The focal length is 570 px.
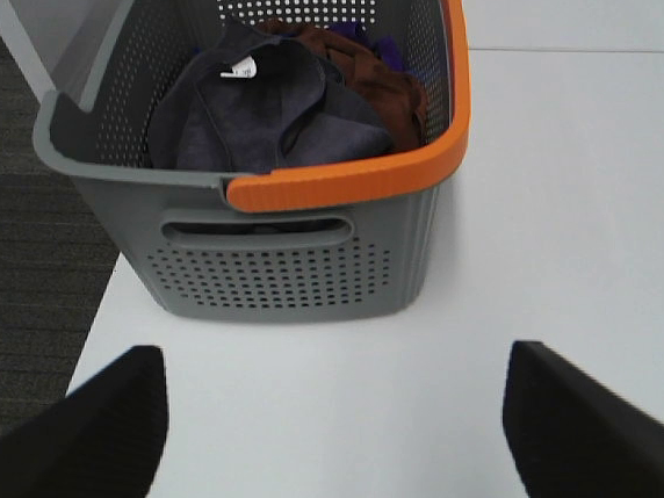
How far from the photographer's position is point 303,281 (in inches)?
16.17

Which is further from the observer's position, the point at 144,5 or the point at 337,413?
the point at 144,5

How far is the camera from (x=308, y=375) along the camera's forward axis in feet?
1.472

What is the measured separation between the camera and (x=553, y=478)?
101 mm

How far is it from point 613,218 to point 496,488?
0.884ft

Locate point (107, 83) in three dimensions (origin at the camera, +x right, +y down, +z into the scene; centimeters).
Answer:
(-17.2, -12.7, 44.0)

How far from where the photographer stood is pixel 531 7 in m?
0.723

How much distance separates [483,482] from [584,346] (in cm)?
13.6

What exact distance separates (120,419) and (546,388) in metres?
0.073

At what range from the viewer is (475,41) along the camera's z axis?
69.0 cm

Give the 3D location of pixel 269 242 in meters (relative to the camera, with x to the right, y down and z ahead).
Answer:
(-0.040, -0.004, 0.364)

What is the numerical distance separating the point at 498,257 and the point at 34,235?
1272 millimetres

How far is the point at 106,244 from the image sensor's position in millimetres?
1386

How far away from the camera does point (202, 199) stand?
331 mm

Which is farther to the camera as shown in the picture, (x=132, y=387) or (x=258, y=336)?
(x=258, y=336)

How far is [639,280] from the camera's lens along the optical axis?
48.2cm

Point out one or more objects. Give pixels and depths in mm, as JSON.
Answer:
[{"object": "rust-brown cloth", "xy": [374, 84], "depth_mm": 525}, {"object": "dark charcoal-navy soft cloth towel", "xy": [269, 120], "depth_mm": 522}]
